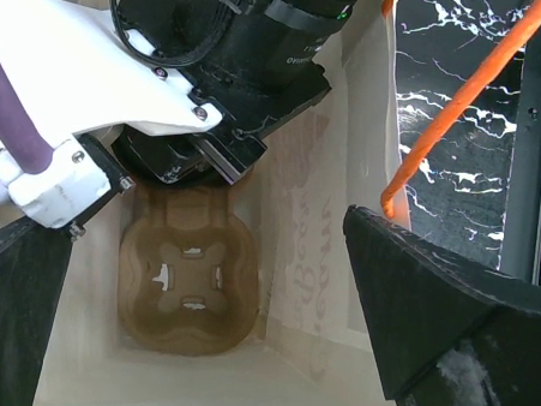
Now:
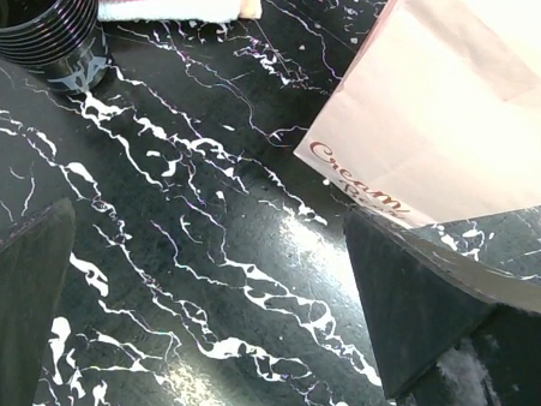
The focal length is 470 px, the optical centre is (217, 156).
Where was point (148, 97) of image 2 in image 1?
hidden
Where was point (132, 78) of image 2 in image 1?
hidden
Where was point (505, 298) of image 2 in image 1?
on the gripper
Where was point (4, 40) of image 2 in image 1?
out of view
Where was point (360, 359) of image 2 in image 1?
out of view
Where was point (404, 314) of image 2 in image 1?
on the gripper
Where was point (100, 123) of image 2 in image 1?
out of view
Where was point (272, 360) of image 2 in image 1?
out of view
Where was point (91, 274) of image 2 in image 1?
out of view
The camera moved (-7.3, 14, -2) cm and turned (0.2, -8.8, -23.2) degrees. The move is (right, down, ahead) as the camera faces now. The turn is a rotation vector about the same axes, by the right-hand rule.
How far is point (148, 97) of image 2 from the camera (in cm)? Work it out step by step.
Match in image 1: hidden, so can't triangulate
Estimated depth ≈ 41.9 cm
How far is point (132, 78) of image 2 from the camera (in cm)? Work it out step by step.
Match in image 1: hidden, so can't triangulate
Estimated depth ≈ 42.4 cm
